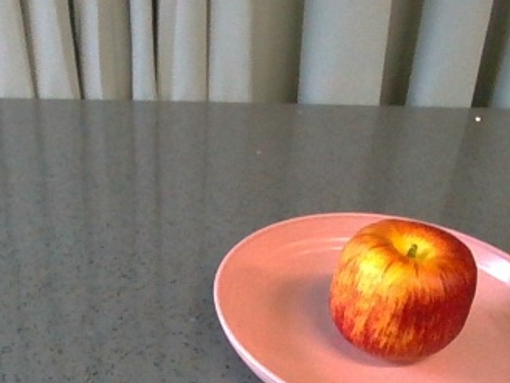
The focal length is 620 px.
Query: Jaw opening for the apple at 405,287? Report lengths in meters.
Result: Roughly 0.07 meters.
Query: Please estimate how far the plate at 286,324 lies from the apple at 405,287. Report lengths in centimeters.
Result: Somewhere around 8 centimeters.
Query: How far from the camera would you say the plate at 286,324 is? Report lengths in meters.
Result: 0.35 meters from the camera.
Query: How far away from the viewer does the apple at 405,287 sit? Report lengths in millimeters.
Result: 291 millimeters or so.
